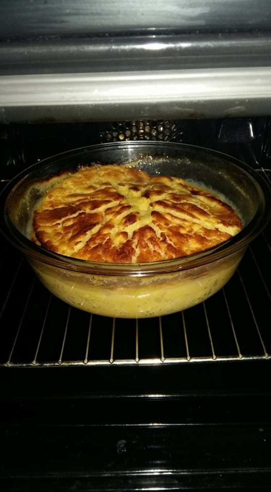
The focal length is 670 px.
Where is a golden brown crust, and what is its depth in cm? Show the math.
Pixel: (130, 217)
Endpoints: (34, 214), (240, 220)
Size in the image = sqrt((240 - 34)^2 + (220 - 214)^2) = 206 px
Actual size ≈ 21.9 cm
Distance = focal length * actual size / size in the image = 670 * 21.9 / 206 = 71.2 cm
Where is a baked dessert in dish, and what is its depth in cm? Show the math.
Pixel: (135, 224)
Endpoints: (7, 230), (267, 218)
Size in the image = sqrt((267 - 7)^2 + (230 - 218)^2) = 260 px
Actual size ≈ 27.4 cm
Distance = focal length * actual size / size in the image = 670 * 27.4 / 260 = 70.6 cm
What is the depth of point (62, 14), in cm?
52.7
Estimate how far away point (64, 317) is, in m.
0.687
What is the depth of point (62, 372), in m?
0.637
